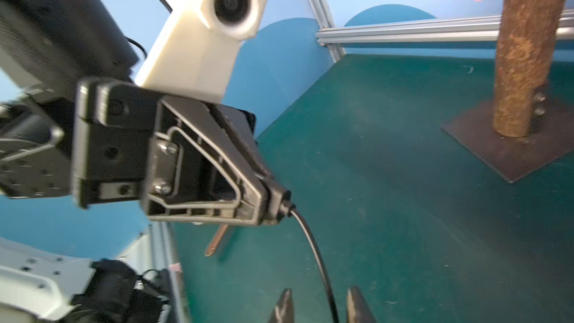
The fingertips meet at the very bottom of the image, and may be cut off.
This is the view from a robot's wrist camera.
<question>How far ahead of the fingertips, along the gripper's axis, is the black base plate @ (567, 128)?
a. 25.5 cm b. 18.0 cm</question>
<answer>a</answer>
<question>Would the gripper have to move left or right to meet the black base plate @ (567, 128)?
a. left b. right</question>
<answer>b</answer>
